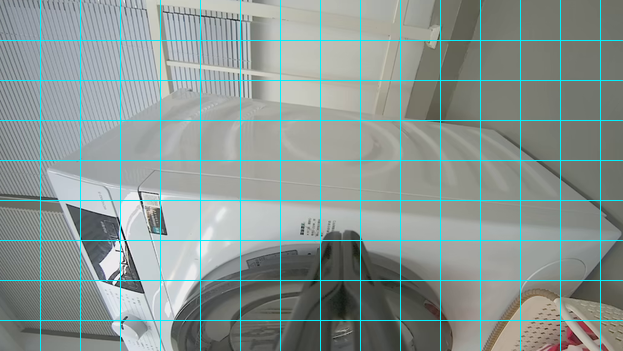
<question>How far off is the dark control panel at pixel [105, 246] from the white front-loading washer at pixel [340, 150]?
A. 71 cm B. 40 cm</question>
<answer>B. 40 cm</answer>
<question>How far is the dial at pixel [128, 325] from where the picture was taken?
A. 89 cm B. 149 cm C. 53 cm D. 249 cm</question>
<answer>C. 53 cm</answer>
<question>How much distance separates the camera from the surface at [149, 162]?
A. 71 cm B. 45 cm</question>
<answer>B. 45 cm</answer>
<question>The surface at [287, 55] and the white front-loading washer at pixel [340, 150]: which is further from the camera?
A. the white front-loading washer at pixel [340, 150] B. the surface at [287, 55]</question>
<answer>B. the surface at [287, 55]</answer>
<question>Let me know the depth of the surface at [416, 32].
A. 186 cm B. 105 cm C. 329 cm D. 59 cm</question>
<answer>B. 105 cm</answer>
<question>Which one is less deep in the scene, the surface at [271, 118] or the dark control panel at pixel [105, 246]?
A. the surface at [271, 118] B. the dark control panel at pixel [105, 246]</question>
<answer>B. the dark control panel at pixel [105, 246]</answer>
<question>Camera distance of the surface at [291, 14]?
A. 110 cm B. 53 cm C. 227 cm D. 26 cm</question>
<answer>A. 110 cm</answer>
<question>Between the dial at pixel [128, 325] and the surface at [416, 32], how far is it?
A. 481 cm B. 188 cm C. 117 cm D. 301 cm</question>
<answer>C. 117 cm</answer>
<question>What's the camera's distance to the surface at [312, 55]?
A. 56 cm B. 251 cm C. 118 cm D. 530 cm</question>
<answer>C. 118 cm</answer>
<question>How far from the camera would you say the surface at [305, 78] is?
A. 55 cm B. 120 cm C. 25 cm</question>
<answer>B. 120 cm</answer>
